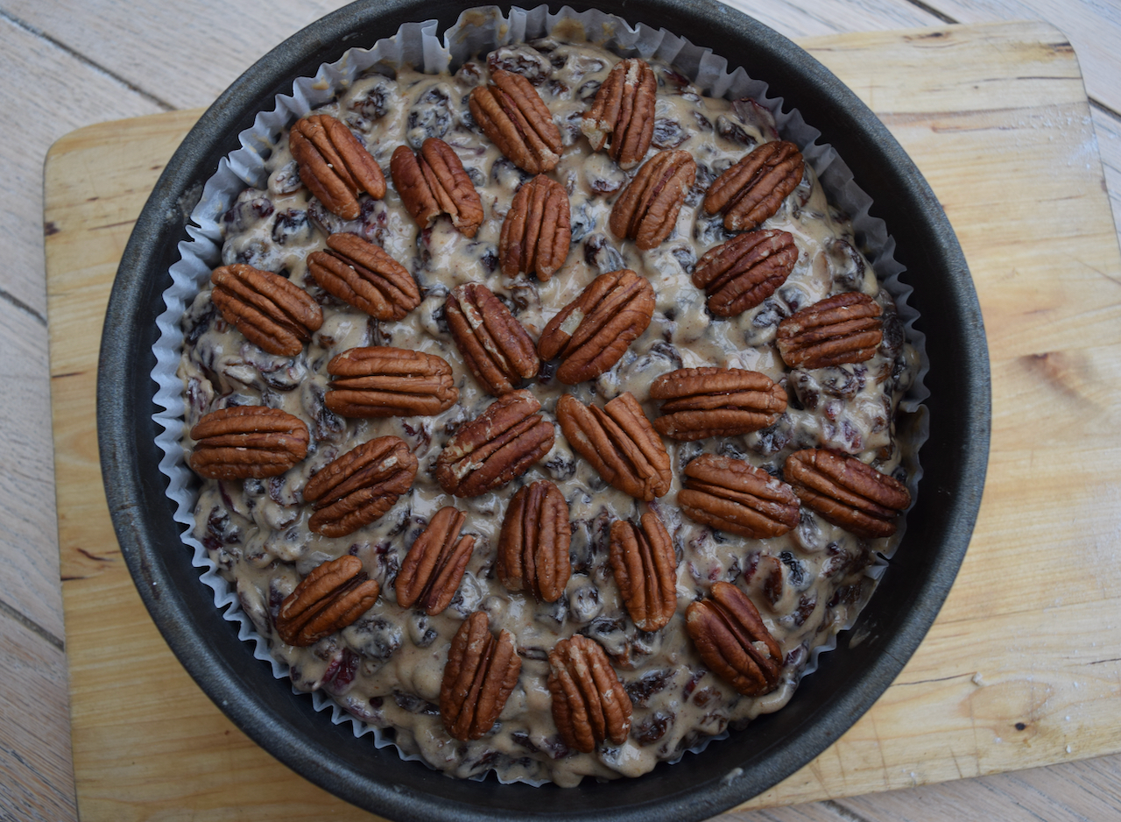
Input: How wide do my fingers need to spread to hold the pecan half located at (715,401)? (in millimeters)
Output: Probably around 17 mm.
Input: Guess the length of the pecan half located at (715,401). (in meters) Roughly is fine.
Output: 0.03 m or so.
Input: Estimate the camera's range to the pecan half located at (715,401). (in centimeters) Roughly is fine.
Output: Around 27 cm.
